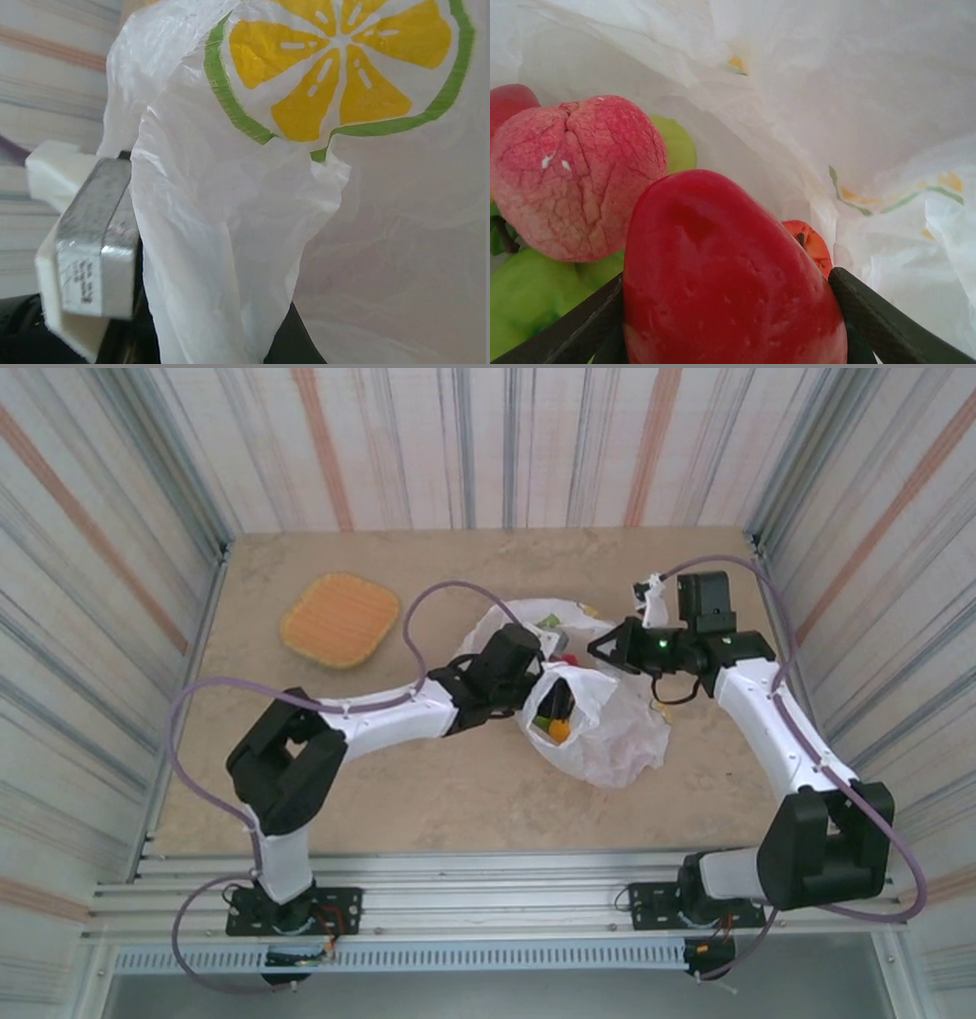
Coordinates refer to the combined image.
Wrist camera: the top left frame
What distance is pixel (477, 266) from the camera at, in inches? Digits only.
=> 9.0
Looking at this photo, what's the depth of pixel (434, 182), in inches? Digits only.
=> 9.6
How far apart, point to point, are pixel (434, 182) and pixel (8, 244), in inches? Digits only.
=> 30.7
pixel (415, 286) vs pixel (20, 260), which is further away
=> pixel (20, 260)
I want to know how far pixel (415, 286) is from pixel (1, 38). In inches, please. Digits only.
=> 30.4
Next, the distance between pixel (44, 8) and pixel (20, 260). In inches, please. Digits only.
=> 19.6
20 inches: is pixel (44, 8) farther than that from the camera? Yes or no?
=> yes
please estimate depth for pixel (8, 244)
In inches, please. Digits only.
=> 29.1
